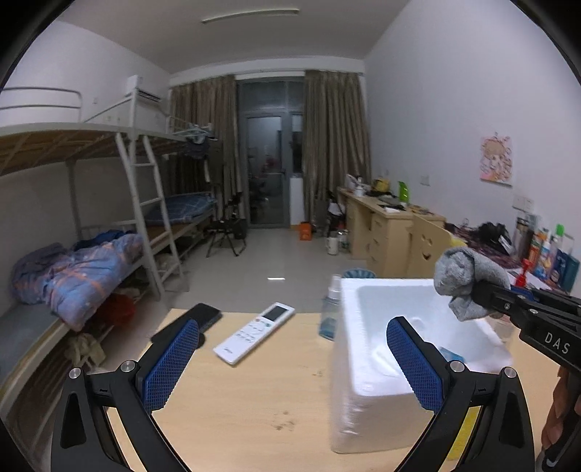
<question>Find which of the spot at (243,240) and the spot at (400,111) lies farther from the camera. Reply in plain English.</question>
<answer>the spot at (243,240)</answer>
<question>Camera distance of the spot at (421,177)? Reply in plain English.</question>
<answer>Estimated at 1.81 meters.</answer>
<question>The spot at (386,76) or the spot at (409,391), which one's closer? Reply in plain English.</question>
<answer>The closer one is the spot at (409,391).</answer>
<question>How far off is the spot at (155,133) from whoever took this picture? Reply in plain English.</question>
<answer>1.53 meters.</answer>
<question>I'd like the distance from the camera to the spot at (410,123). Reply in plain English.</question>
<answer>I'd say 1.81 meters.</answer>
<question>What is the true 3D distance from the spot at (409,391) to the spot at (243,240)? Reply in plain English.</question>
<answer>About 3.22 meters apart.</answer>
